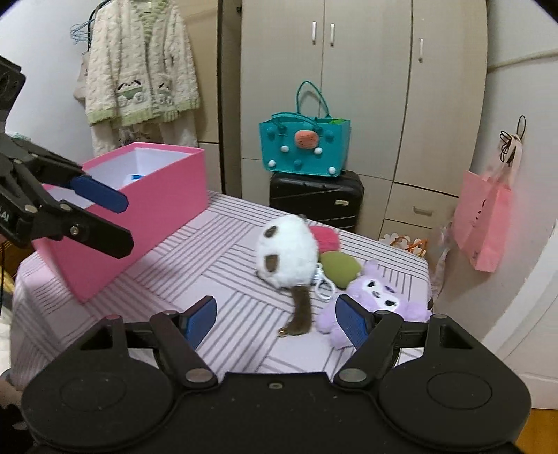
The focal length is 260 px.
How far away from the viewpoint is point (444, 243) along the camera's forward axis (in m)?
0.957

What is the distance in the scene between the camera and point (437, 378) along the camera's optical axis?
4.7cm

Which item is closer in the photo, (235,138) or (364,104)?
(364,104)

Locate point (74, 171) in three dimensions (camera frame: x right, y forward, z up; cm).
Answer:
(-17.0, 16.4, 5.9)

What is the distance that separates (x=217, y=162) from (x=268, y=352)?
1.266 metres

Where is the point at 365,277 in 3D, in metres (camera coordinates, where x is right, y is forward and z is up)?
(0.100, 0.275, -0.040)

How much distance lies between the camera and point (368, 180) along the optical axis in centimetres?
105.9

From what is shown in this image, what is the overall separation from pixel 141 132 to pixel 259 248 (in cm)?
140.3

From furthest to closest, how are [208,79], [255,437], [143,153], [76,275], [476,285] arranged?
[208,79], [476,285], [143,153], [76,275], [255,437]

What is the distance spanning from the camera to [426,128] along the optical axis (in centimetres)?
85.2

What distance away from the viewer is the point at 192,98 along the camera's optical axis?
1.035 m

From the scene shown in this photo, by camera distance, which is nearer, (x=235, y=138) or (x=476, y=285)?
(x=476, y=285)

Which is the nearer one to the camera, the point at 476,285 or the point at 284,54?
the point at 476,285

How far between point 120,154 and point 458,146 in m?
1.177

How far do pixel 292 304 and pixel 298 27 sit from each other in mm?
1047

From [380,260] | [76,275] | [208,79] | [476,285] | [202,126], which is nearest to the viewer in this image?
[76,275]

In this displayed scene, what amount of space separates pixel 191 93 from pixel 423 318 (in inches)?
48.71

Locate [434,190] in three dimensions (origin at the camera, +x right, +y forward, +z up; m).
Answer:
(0.706, 0.980, 0.228)

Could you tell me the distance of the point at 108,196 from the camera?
7.45 inches

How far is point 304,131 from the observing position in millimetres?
818

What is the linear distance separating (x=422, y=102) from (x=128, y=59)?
1.194 m

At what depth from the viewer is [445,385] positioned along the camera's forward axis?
4.4 cm

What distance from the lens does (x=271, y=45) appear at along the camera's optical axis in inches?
33.08
